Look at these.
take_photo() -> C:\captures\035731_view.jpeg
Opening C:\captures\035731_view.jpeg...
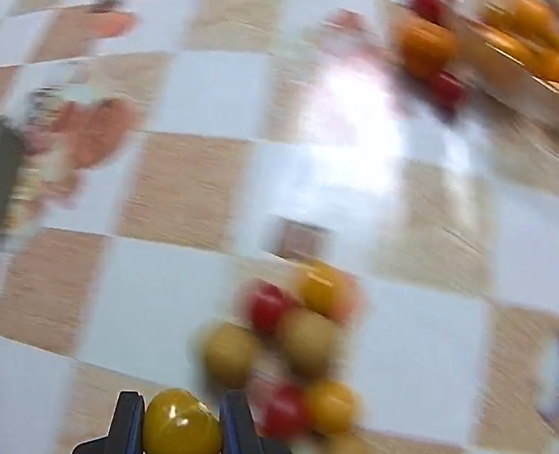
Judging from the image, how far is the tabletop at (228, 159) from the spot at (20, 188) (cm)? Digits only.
12.8
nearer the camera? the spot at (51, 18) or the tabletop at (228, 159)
tabletop at (228, 159)
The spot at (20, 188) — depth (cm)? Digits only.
24.0
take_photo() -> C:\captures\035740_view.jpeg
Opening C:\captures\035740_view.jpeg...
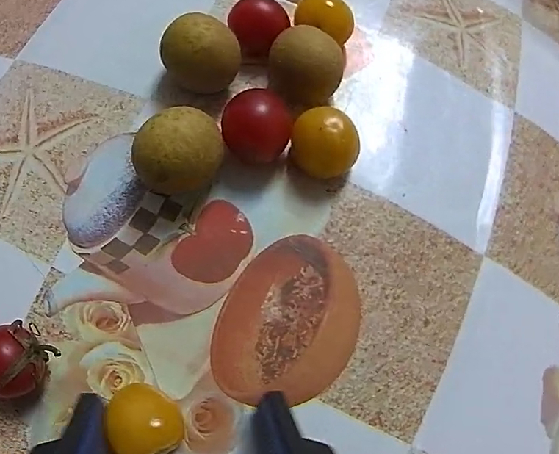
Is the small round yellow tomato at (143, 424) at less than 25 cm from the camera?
Yes
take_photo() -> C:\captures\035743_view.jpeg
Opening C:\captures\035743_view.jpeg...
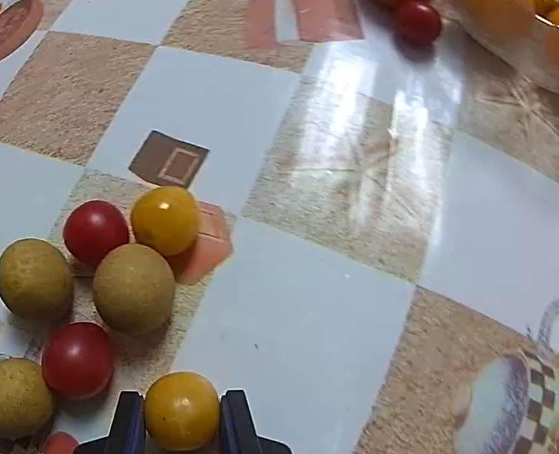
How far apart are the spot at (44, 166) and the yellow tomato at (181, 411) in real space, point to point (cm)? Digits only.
11.3
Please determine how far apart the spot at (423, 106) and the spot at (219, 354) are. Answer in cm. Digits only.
12.1
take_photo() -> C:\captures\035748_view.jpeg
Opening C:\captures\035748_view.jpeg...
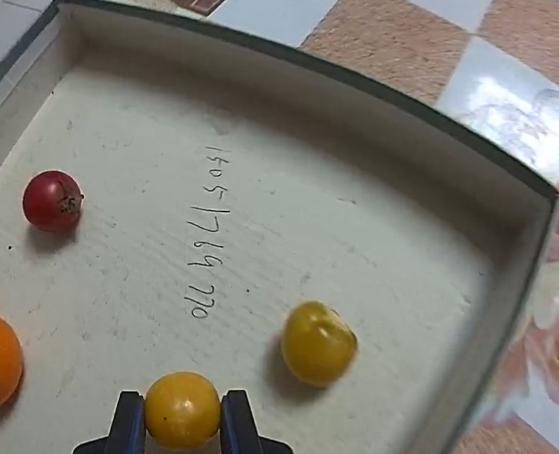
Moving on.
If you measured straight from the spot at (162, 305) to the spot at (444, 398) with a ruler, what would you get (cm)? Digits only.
9.7
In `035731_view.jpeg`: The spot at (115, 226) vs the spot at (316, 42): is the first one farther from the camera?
No
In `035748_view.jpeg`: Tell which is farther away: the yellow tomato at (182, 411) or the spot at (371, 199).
spot at (371, 199)
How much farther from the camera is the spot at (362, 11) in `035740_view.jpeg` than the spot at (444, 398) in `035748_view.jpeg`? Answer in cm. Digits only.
4.6
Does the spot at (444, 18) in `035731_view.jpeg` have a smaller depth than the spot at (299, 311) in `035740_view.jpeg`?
No
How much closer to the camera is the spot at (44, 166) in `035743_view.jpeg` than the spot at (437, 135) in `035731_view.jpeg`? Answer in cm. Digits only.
7.1
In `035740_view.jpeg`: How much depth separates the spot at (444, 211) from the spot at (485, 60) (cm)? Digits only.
2.5
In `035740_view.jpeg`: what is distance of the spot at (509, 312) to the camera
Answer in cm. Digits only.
13.9
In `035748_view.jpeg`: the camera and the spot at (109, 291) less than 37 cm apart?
Yes
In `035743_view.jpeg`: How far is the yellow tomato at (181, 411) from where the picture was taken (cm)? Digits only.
10.6
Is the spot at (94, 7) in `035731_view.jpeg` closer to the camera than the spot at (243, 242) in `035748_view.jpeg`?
No
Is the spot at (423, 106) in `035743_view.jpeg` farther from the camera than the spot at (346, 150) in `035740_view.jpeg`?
Yes
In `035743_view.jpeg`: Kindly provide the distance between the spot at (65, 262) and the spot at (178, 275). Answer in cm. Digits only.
3.7
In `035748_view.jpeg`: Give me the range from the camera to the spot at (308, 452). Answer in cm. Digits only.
12.9
